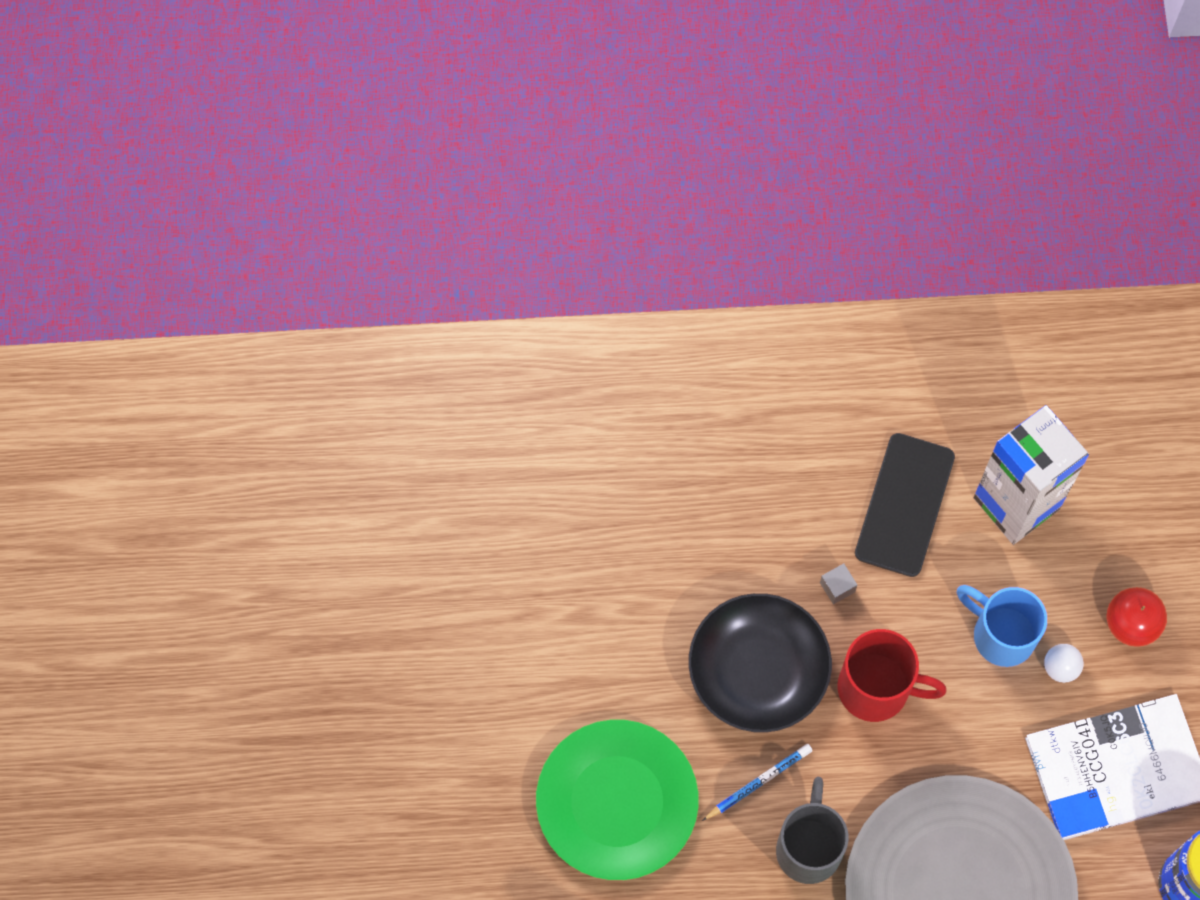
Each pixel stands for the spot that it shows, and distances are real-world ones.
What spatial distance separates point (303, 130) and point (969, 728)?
1.567 m

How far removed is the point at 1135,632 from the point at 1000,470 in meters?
0.238

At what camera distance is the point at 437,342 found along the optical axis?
3015 mm

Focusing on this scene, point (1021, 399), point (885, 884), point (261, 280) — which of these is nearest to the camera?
point (885, 884)

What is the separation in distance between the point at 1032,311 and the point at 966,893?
2.276 ft

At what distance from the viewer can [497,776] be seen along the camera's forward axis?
2.844 metres

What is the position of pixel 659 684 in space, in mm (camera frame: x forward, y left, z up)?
(2878, -67, -263)

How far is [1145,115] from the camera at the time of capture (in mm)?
3904

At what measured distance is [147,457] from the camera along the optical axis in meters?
2.969

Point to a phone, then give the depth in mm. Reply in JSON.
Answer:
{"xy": [904, 505], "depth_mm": 2938}

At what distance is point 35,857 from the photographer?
2.816 meters

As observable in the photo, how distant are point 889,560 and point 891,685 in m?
0.145

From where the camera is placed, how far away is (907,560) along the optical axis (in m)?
2.916

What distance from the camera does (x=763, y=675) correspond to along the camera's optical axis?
2.877 metres

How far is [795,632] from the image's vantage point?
2.885 metres

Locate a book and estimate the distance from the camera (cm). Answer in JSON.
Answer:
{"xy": [1117, 767], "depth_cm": 283.1}

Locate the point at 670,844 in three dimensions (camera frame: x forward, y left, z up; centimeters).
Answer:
(280.5, -7.7, -43.0)

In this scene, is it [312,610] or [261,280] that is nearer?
[312,610]

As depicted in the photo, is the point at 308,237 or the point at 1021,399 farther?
the point at 308,237
